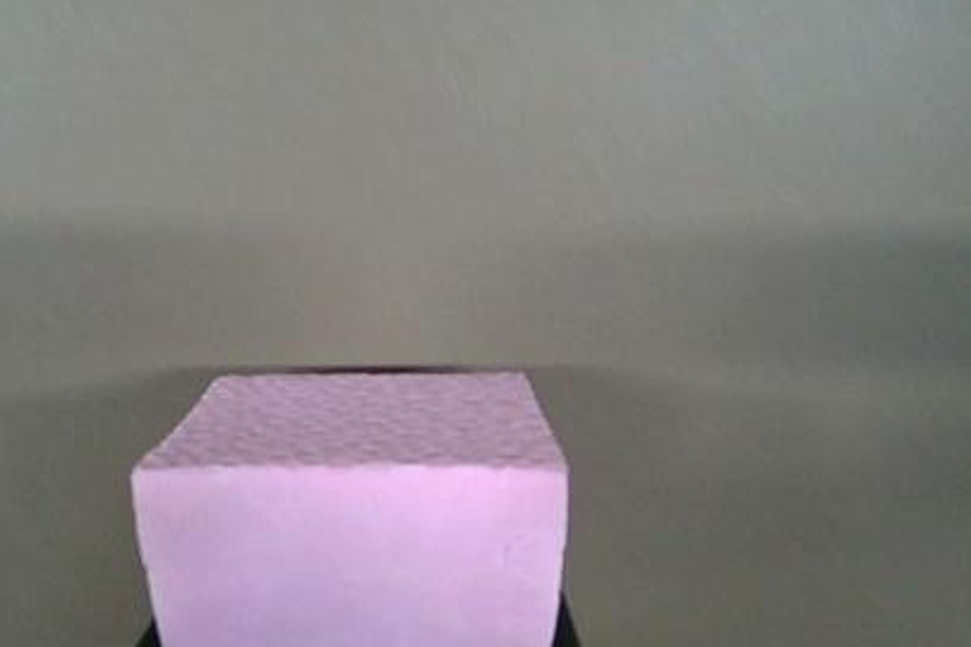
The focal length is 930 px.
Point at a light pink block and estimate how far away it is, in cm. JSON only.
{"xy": [336, 518], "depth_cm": 12.3}
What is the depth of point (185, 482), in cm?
12.2
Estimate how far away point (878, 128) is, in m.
0.20
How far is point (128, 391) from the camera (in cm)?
20.1
